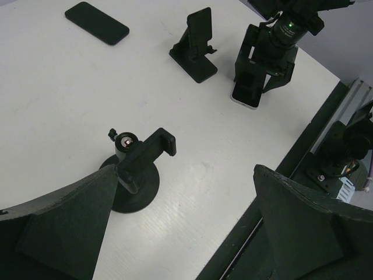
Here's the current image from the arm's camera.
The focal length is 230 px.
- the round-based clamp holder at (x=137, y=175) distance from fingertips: 117 mm
